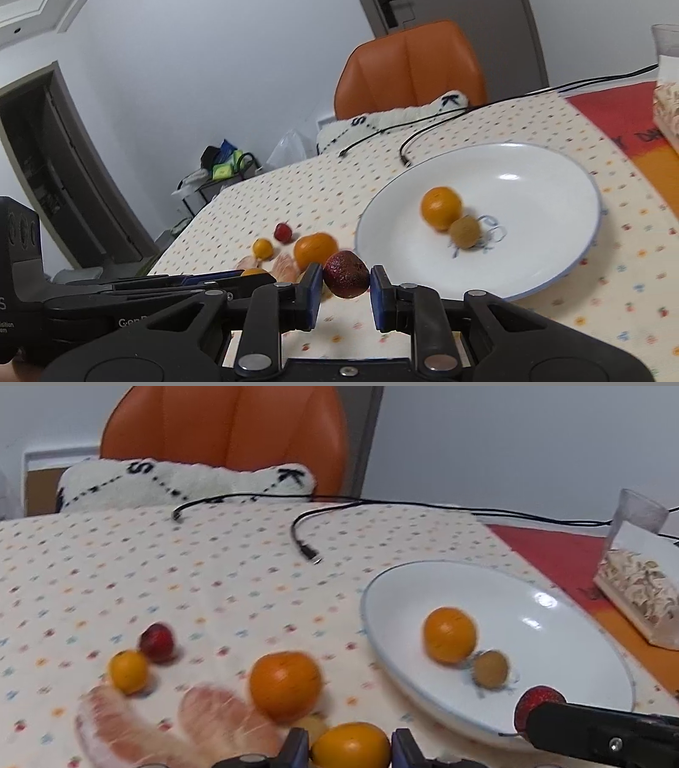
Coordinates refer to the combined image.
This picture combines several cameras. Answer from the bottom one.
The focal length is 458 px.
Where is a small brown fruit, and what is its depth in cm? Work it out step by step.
Pixel: (491, 668)
Edge pixels: (490, 650), (490, 690)
Span in pixels = 690 - 650 = 40 px
Real span ≈ 2.7 cm
Distance = focal length · real span / span in pixels = 458 · 2.7 / 40 = 30.9 cm
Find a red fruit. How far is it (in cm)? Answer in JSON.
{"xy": [156, 641], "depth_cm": 26.0}
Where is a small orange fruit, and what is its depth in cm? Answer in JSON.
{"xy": [129, 671], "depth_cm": 23.6}
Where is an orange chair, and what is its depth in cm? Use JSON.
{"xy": [228, 418], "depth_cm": 80.4}
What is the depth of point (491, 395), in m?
1.159
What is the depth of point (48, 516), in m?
0.406
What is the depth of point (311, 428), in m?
0.782
